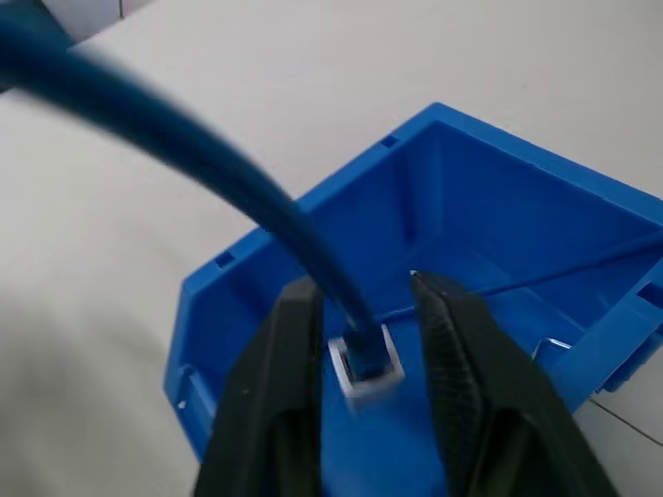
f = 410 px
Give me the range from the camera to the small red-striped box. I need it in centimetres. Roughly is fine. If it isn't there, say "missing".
missing
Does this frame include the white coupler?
Yes
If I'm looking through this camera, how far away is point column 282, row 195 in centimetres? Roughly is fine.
About 6 cm from the camera.
